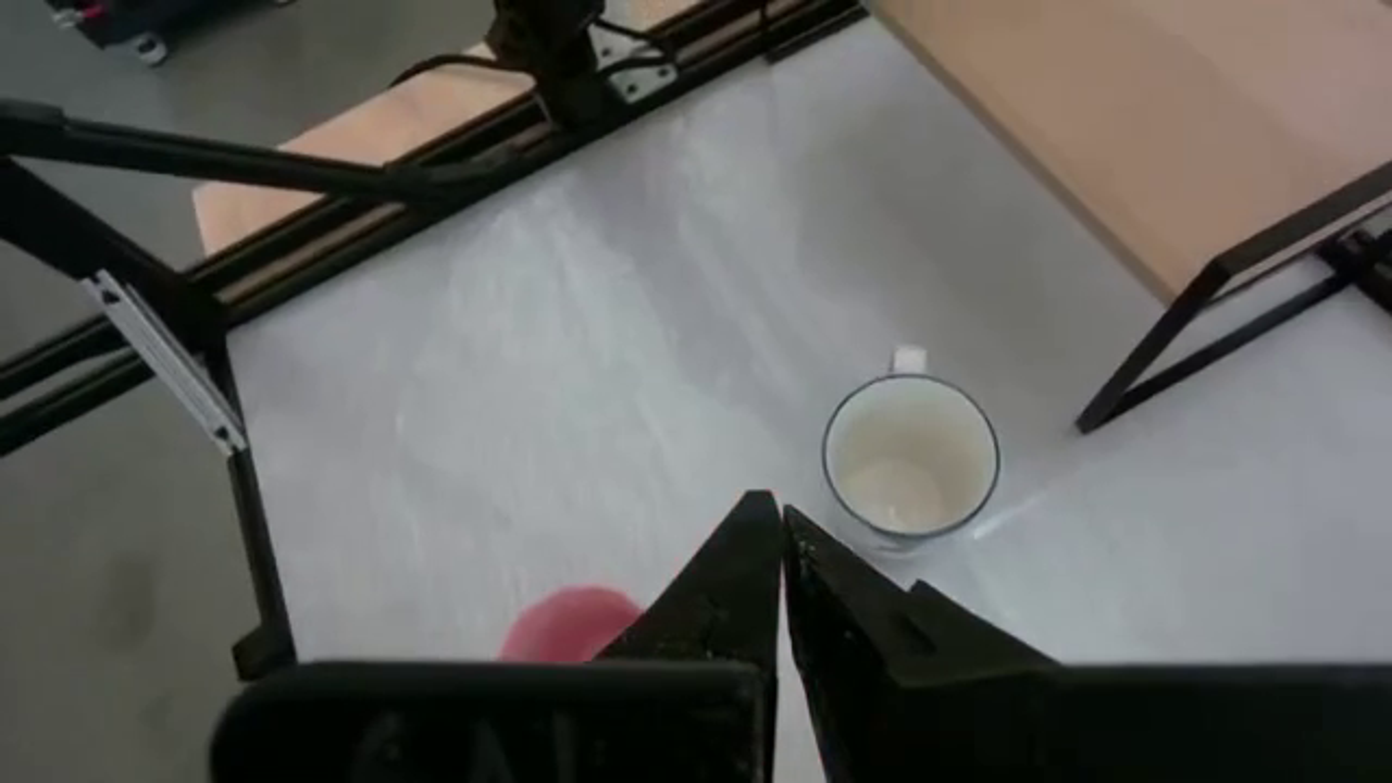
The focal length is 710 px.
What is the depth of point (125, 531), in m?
1.51
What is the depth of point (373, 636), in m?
0.46
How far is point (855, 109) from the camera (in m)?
0.58
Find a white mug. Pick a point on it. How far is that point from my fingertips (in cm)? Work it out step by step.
Where the fingertips would meet: at (767, 516), depth ≈ 10.9 cm
White mug: at (910, 446), depth ≈ 35.0 cm
Forward = object depth - fingertip depth = 35.0 - 10.9 = 24.1 cm
Right of the fingertips ≈ 9.4 cm
Down from the fingertips ≈ 0.7 cm
Total distance = sqrt(forward^2 + right^2 + down^2) = sqrt(24.1^2 + 9.4^2 + 0.7^2) = 25.9 cm
